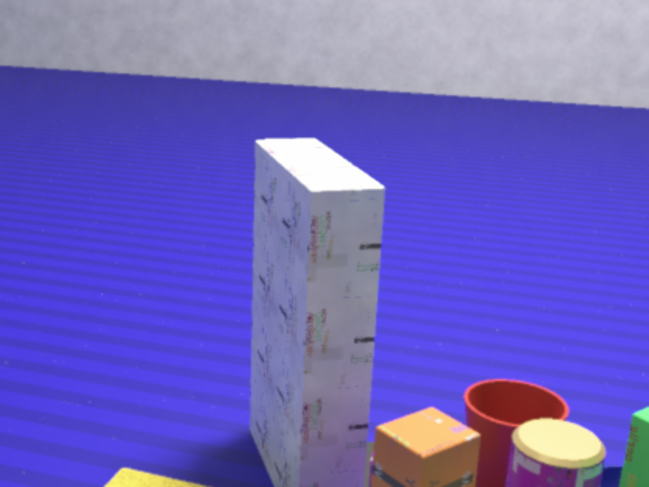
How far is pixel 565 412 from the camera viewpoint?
0.78m

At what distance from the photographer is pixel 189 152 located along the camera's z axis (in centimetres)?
213.8

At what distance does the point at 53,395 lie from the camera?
3.079 feet

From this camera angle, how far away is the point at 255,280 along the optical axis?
834 mm

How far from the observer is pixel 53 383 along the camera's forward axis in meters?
0.97

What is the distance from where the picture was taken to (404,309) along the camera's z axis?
1.23 m

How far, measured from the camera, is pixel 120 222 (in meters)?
1.56

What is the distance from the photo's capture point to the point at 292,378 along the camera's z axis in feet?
2.35

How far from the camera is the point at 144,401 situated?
937 mm
